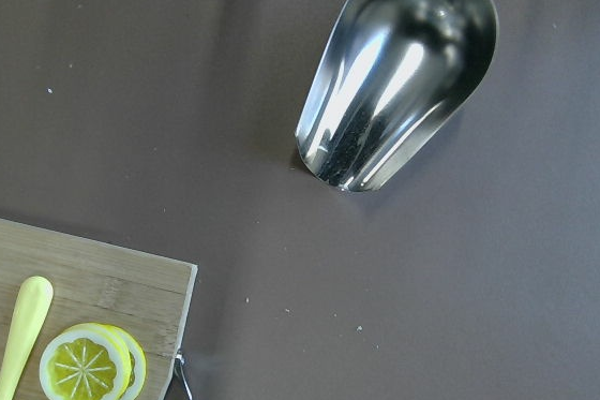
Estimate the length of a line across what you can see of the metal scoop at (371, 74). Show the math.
Actual span ≈ 9.1 cm
Opposite edges: (322, 56), (457, 106)
Apparent span = √((457 − 322)² + (106 − 56)²) = 144 px
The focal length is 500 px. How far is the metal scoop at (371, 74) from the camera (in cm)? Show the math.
Distance from the camera = focal length × actual span / apparent span = 500 × 9.1 / 144 = 31.6 cm
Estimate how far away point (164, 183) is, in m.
0.352
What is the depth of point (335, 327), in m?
0.347
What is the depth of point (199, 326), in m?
0.351
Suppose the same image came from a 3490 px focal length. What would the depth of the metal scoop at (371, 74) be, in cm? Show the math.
Distance from the camera = focal length × actual span / apparent span = 3490 × 9.1 / 144 = 220.5 cm
